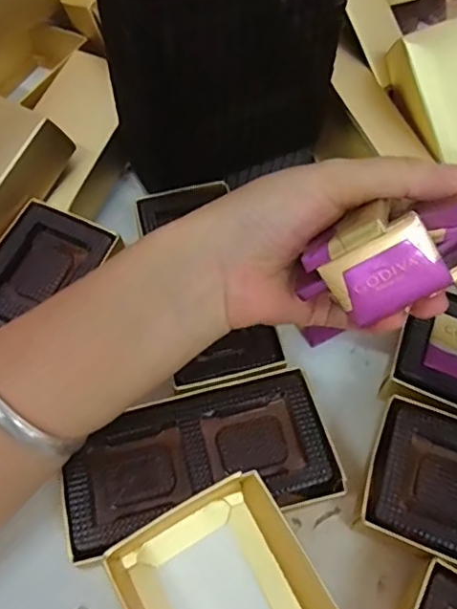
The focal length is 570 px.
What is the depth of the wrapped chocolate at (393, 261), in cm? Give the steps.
Edge pixels: (334, 301), (432, 240)
True size: about 4.1 cm
Size in the image = sqrt((432 - 334)^2 + (301 - 240)^2) = 115 px
Depth = focal length * true size / size in the image = 570 * 4.1 / 115 = 20.3 cm
